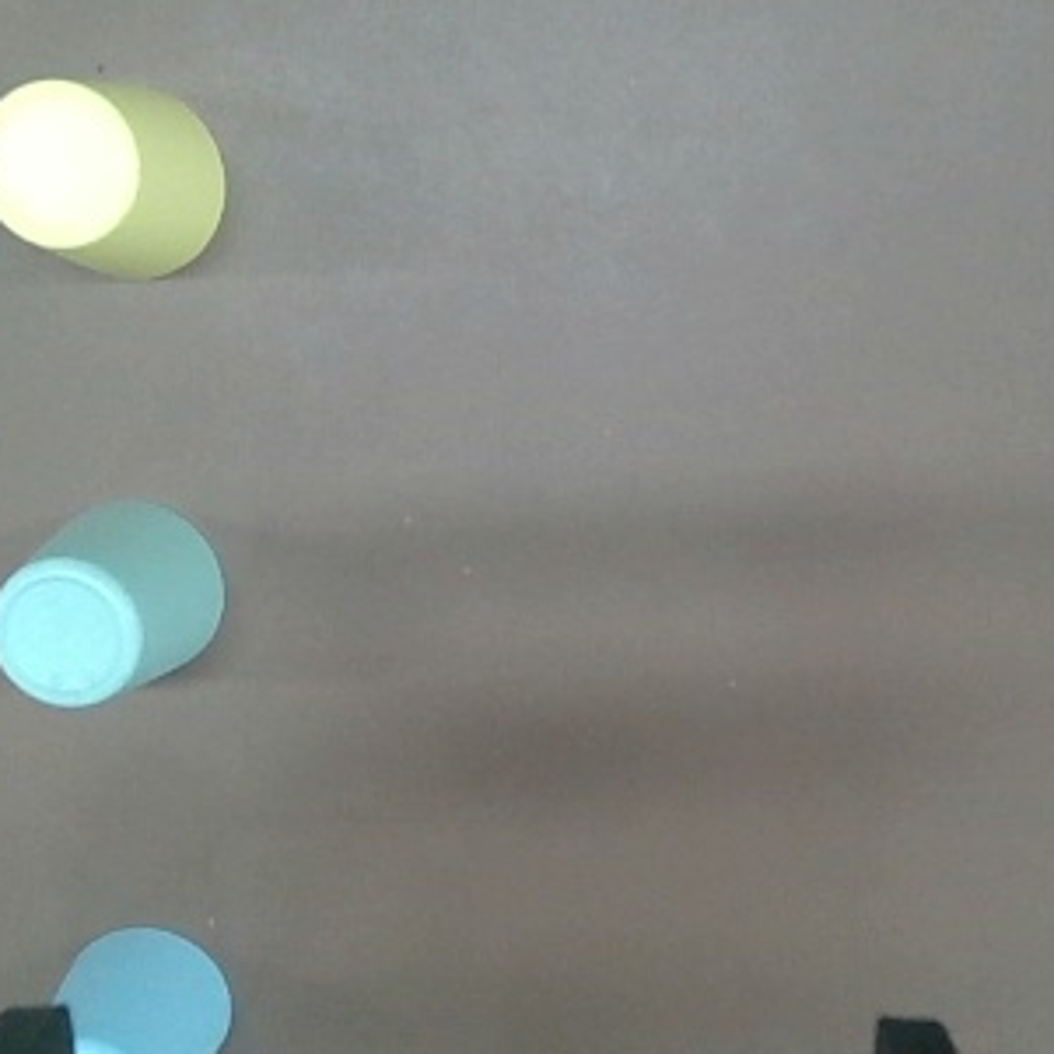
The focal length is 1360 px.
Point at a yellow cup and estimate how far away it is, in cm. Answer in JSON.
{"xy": [103, 173], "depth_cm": 46.5}
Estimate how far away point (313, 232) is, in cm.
54.7
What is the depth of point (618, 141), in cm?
54.0
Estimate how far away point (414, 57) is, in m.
0.53
